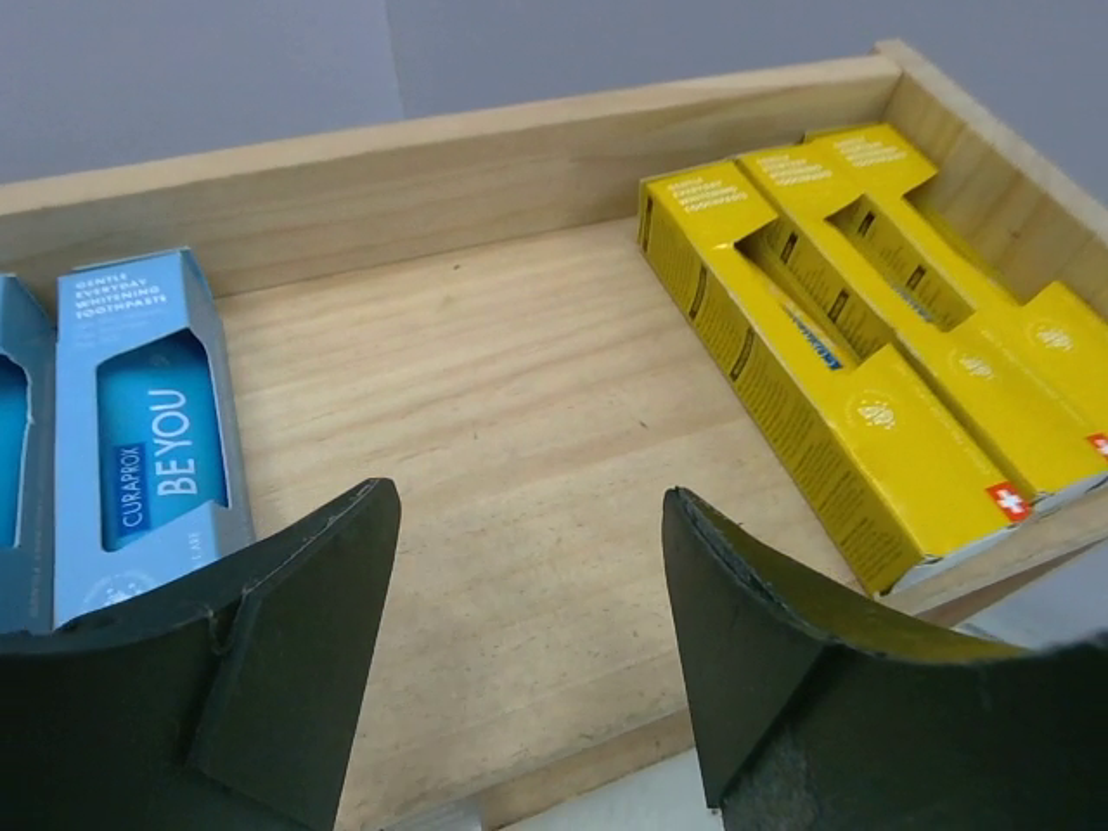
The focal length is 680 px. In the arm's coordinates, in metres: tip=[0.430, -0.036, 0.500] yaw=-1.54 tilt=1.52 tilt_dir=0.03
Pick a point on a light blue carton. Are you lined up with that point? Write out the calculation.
Light blue carton: at (148, 468)
Where the gripper would land if lowered straight down: (519, 598)
Error right in the picture: about -0.102 m
Error up in the picture: about 0.021 m
Picture right, in the arm's axes = (cos(yaw), sin(yaw)) = (cos(-1.54), sin(-1.54)) = (0.031, -1.000)
Picture up, in the arm's axes = (-sin(yaw), cos(yaw)) = (1.000, 0.031)
Move = error right * picture right + error up * picture up = -0.102 * (0.031, -1.000) + 0.021 * (1.000, 0.031) = (0.018, 0.103) m
New position = tip + move = (0.430, -0.036) + (0.018, 0.103) = (0.448, 0.067) m
Distance to move = sqrt(0.018^2 + 0.103^2) = 0.105 m
Lined up (within 0.02 m)? 0.105 >= 0.02, so no
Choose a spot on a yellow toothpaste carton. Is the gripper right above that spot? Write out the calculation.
Yellow toothpaste carton: at (1051, 329)
Where the gripper would land if lowered straight down: (519, 598)
Error right in the picture: about 0.165 m
Error up in the picture: about 0.079 m
Picture right, in the arm's axes = (cos(yaw), sin(yaw)) = (cos(-1.54), sin(-1.54)) = (0.031, -1.000)
Picture up, in the arm's axes = (-sin(yaw), cos(yaw)) = (1.000, 0.031)
Move = error right * picture right + error up * picture up = 0.165 * (0.031, -1.000) + 0.079 * (1.000, 0.031) = (0.084, -0.163) m
New position = tip + move = (0.430, -0.036) + (0.084, -0.163) = (0.514, -0.199) m
Distance to move = sqrt(0.084^2 + (-0.163)^2) = 0.183 m
Lined up (within 0.02 m)? 0.183 >= 0.02, so no
